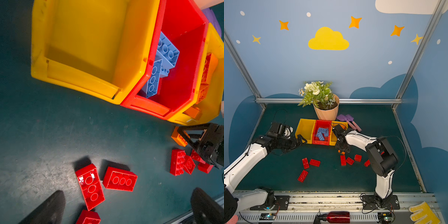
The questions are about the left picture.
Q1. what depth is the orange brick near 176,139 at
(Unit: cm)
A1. approximately 30.9 centimeters

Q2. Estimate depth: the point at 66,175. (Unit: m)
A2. approximately 0.209 meters

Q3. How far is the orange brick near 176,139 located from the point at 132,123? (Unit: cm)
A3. approximately 14.5 centimeters

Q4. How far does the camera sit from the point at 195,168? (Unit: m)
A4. approximately 0.386 meters

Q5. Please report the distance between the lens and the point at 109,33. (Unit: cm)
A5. approximately 22.1 centimeters

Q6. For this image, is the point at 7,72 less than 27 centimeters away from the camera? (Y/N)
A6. Y

